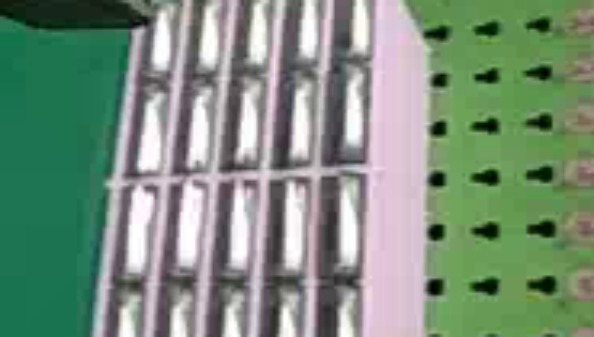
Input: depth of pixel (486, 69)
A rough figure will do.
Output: 64 cm
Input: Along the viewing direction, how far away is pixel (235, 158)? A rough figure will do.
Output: 55 cm
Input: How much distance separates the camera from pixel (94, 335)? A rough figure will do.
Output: 55 cm
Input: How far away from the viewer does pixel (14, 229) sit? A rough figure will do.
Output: 51 cm
